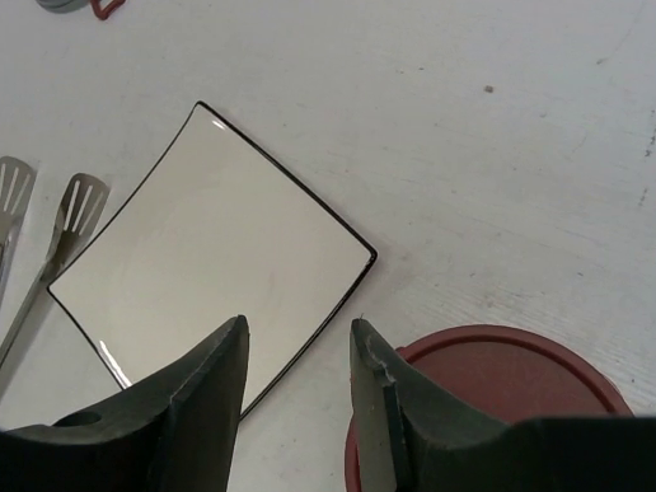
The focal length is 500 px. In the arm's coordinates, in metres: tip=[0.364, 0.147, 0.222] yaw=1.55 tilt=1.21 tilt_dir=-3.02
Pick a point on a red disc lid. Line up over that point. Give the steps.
Red disc lid: at (512, 374)
Spot straight below the gripper: (415, 383)
Error right in the picture: about 0.060 m
Error up in the picture: about -0.002 m
Picture right, in the arm's axes = (cos(yaw), sin(yaw)) = (cos(1.55), sin(1.55)) = (0.021, 1.000)
Picture up, in the arm's axes = (-sin(yaw), cos(yaw)) = (-1.000, 0.021)
Move = error right * picture right + error up * picture up = 0.060 * (0.021, 1.000) + (-0.002) * (-1.000, 0.021) = (0.003, 0.060) m
Target = tip + move = (0.364, 0.147) + (0.003, 0.060) = (0.367, 0.207) m
Distance to move = sqrt(0.003^2 + 0.060^2) = 0.060 m
Lined up before moving (within 0.02 m)? 0.060 >= 0.02, so no
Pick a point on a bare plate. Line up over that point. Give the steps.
Bare plate: at (221, 235)
Spot straight below the gripper: (415, 383)
Error right in the picture: about -0.145 m
Error up in the picture: about 0.117 m
Picture right, in the arm's axes = (cos(yaw), sin(yaw)) = (cos(1.55), sin(1.55)) = (0.021, 1.000)
Picture up, in the arm's axes = (-sin(yaw), cos(yaw)) = (-1.000, 0.021)
Move = error right * picture right + error up * picture up = -0.145 * (0.021, 1.000) + 0.117 * (-1.000, 0.021) = (-0.120, -0.143) m
Target = tip + move = (0.364, 0.147) + (-0.120, -0.143) = (0.244, 0.004) m
Distance to move = sqrt((-0.120)^2 + (-0.143)^2) = 0.187 m
Lined up before moving (within 0.02 m)? 0.187 >= 0.02, so no
